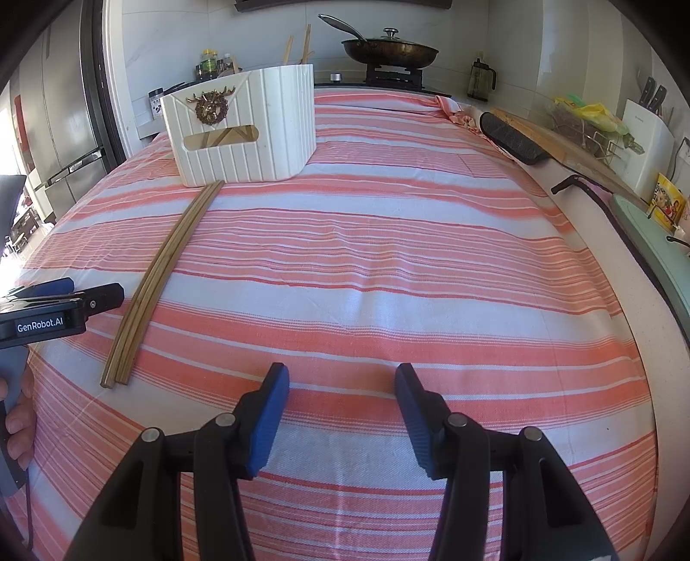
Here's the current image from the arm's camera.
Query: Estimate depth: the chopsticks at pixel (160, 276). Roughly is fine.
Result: 6 in
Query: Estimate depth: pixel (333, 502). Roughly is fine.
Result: 3 in
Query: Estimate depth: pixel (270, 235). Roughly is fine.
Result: 8 in
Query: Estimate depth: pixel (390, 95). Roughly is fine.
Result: 19 in
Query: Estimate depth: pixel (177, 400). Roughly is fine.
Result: 4 in
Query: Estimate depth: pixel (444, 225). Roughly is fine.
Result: 8 in
